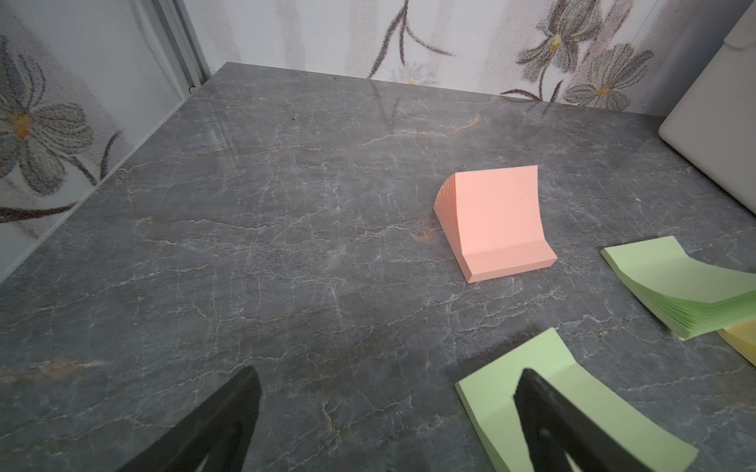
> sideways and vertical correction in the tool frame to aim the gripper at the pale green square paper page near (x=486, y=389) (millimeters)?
Right: 57mm and down: 51mm
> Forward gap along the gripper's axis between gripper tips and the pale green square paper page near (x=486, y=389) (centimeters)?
3.2cm
